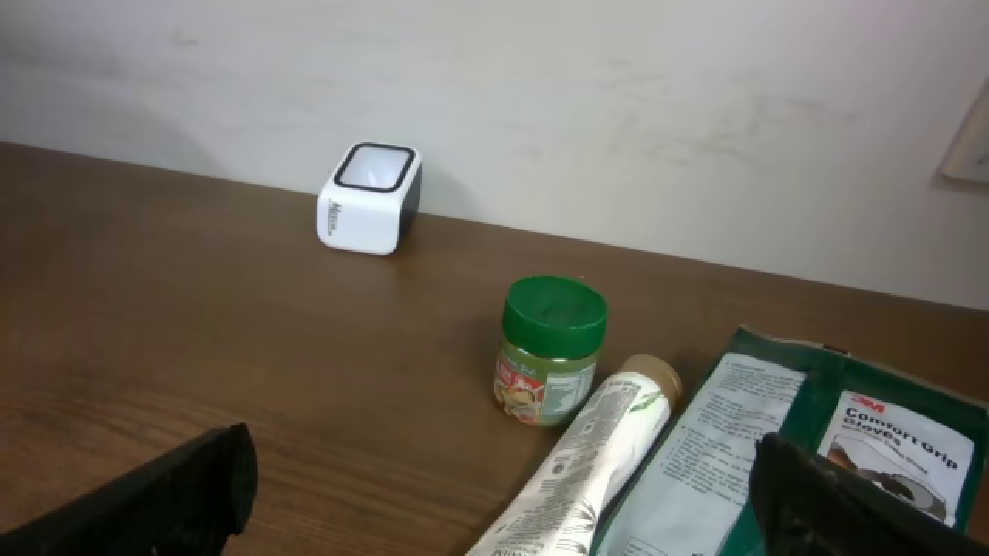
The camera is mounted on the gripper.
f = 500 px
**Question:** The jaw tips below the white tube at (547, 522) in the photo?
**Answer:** No.

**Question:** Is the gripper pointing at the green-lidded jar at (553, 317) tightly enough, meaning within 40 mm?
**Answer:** No

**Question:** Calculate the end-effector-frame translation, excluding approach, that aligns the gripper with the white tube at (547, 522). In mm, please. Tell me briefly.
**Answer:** Shift 27 mm right and 134 mm down.

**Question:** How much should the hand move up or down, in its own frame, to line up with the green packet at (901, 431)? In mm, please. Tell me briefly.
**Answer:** Shift 117 mm down.

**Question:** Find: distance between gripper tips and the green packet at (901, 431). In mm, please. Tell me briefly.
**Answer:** 287 mm from the fingertips.

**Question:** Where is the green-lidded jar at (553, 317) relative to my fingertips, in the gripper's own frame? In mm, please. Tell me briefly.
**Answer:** Move 38 mm right, 79 mm down and 198 mm forward.

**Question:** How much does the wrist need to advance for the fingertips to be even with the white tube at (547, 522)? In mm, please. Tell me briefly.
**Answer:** Roughly 96 mm ahead of the tips.

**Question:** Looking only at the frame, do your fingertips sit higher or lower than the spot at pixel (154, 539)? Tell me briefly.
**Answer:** The fingertips are higher in the frame.

